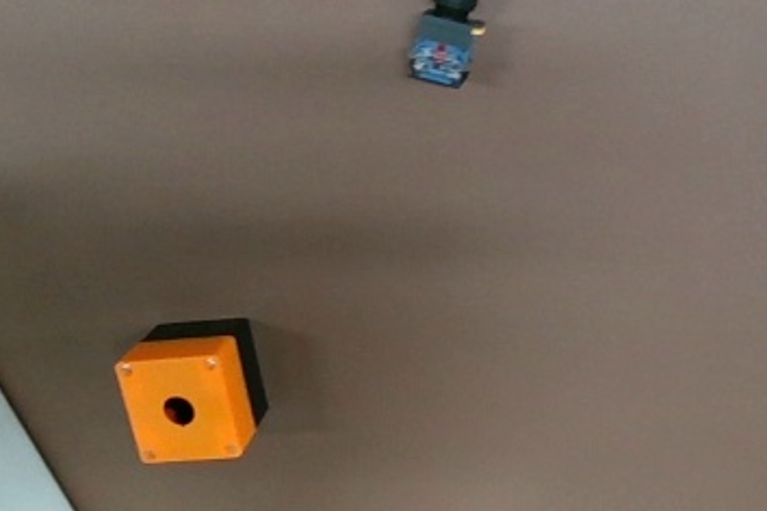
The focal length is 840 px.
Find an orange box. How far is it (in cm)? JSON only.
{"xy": [193, 408], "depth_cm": 56.6}
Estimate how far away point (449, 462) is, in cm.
64.1
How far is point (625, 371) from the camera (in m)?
0.608
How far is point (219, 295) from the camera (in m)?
0.603
